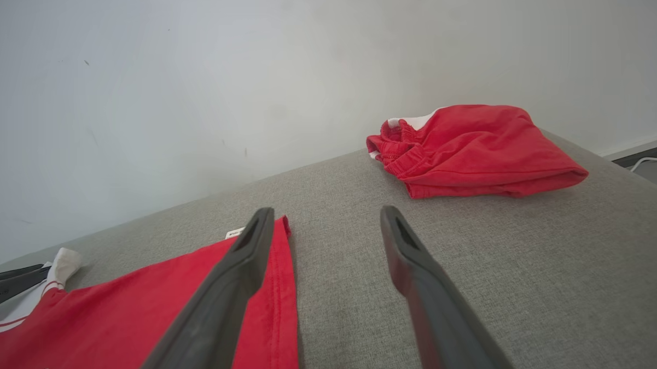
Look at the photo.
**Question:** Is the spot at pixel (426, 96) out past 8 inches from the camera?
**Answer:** yes

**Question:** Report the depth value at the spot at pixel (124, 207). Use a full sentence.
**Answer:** The camera is separated from the spot at pixel (124, 207) by 22.9 inches.

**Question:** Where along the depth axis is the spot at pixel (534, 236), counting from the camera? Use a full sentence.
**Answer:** The image puts the spot at pixel (534, 236) at a depth of 7.5 inches.

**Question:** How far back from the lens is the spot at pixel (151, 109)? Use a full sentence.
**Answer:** Seen from the camera, the spot at pixel (151, 109) lies at a depth of 19.5 inches.

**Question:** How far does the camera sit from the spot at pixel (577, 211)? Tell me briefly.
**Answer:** The spot at pixel (577, 211) sits 7.9 inches from the camera.

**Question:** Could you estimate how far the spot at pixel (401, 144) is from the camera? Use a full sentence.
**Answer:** The range from the camera to the spot at pixel (401, 144) is 10.3 inches.

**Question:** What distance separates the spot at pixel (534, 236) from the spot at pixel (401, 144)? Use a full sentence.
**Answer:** The actual distance between the spot at pixel (534, 236) and the spot at pixel (401, 144) is close to 5.3 inches.

